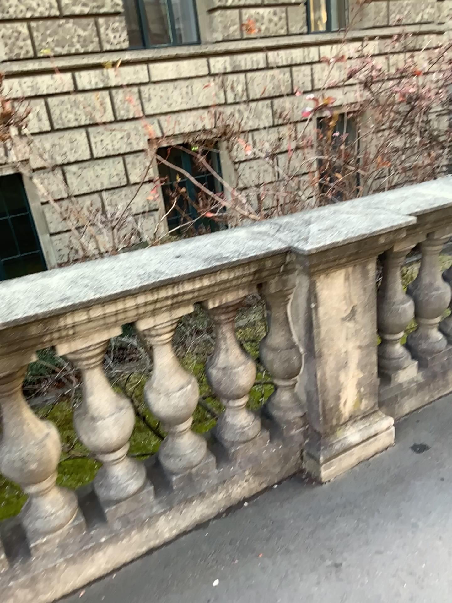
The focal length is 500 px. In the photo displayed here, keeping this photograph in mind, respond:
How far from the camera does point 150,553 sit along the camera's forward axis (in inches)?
72.4

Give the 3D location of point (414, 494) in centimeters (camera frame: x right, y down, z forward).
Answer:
(75, 79, 197)

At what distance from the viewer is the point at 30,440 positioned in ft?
5.03

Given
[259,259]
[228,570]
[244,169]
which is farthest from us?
[244,169]

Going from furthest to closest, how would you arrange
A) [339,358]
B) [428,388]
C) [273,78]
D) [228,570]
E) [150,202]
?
[273,78] > [428,388] > [150,202] > [339,358] > [228,570]

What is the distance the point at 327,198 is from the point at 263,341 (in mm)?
752

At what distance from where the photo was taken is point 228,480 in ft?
6.43

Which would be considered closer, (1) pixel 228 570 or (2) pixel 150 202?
(1) pixel 228 570

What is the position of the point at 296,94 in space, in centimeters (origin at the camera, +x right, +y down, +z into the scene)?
(44, -123, 306)

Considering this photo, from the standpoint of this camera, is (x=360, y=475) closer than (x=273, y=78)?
Yes

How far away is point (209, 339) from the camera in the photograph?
2541 millimetres

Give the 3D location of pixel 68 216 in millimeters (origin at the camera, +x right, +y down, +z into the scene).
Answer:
(-688, -343, 2186)

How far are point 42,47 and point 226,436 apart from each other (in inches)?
66.3

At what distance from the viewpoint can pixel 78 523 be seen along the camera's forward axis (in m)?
1.69

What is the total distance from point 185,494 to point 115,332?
0.73 metres

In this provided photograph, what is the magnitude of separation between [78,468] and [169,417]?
0.61m

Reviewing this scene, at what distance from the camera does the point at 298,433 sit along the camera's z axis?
2086 millimetres

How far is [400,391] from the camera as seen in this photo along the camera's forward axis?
2.38 m

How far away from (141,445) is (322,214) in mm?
1239

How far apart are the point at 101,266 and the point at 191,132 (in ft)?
3.44

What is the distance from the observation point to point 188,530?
75.1 inches

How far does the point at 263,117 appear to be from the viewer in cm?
297

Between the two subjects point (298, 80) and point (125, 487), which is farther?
point (298, 80)
